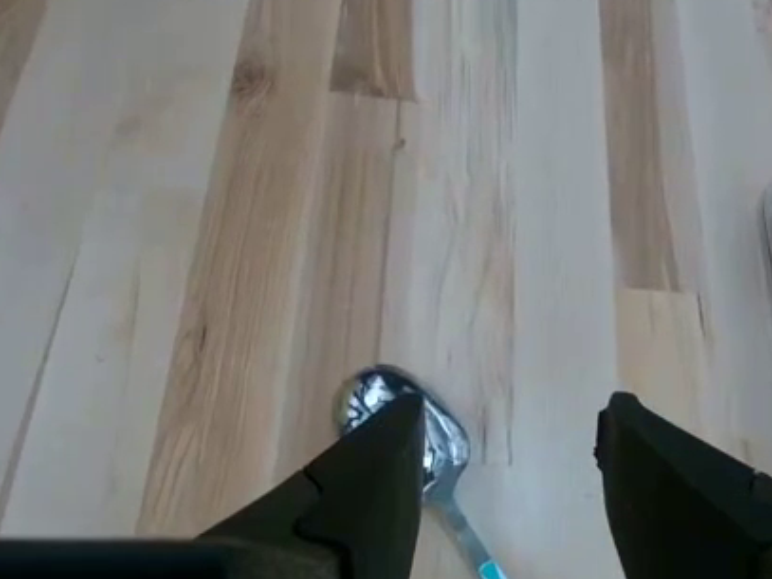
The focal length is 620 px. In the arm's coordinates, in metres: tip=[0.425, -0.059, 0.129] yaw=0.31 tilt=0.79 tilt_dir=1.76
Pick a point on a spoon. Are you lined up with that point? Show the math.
Spoon: at (441, 447)
Spot straight below the gripper: (438, 511)
Offset right in the picture ≈ -0.001 m
Offset up in the picture ≈ 0.021 m
Picture right, in the arm's axes = (cos(yaw), sin(yaw)) = (cos(0.31), sin(0.31)) = (0.952, 0.305)
Picture up, in the arm's axes = (-sin(yaw), cos(yaw)) = (-0.305, 0.952)
Move = offset right × picture right + offset up × picture up = -0.001 × (0.952, 0.305) + 0.021 × (-0.305, 0.952) = (-0.007, 0.020) m
Goal = tip + move = (0.425, -0.059) + (-0.007, 0.020) = (0.418, -0.039) m
Length of the move = √((-0.007)² + 0.020²) = 0.021 m
Lined up (within 0.02 m)? 0.021 ≥ 0.02, so no
